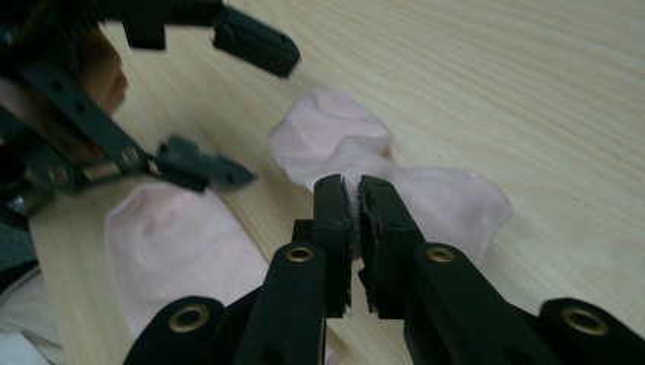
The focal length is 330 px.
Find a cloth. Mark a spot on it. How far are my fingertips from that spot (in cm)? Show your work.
Where the fingertips would meet: pixel (348, 201), depth: about 11.2 cm
Cloth: pixel (330, 139), depth: about 18.9 cm
Ahead = object depth - fingertip depth = 18.9 - 11.2 = 7.7 cm
Right of the fingertips: about -0.4 cm
Down from the fingertips: about -3.1 cm
Distance = sqrt(ahead^2 + right^2 + down^2) = sqrt(7.7^2 + (-0.4)^2 + (-3.1)^2) = 8.3 cm
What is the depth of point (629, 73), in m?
0.192
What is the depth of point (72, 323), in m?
0.203
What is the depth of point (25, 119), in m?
0.122
